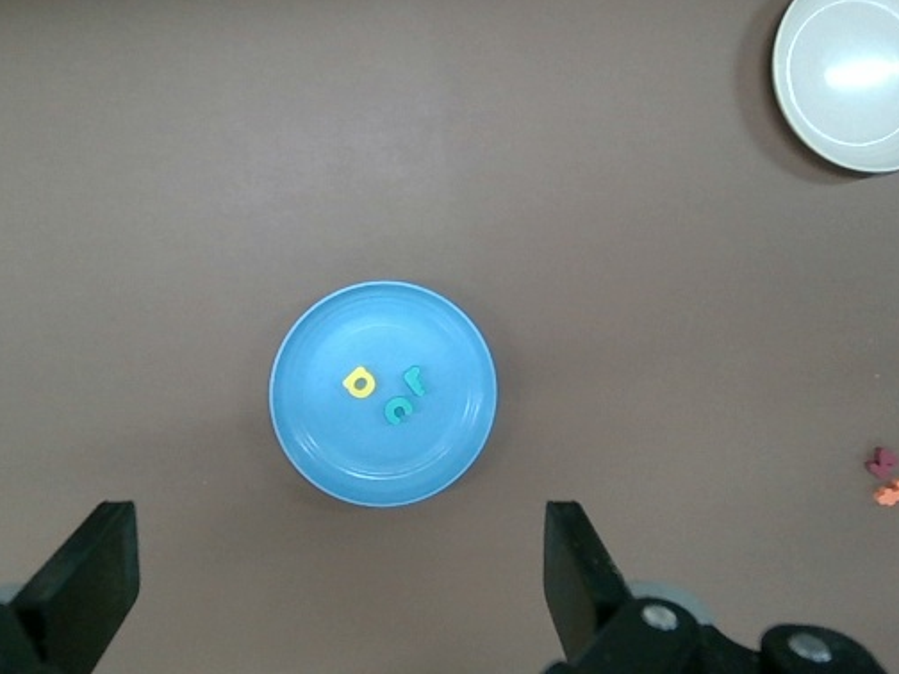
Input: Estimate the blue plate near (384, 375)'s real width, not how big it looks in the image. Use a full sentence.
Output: The span of the blue plate near (384, 375) from edge to edge is 8 inches.
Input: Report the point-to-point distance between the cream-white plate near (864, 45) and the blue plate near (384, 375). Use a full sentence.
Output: In the real scene, the cream-white plate near (864, 45) and the blue plate near (384, 375) are separated by 22 inches, point to point.
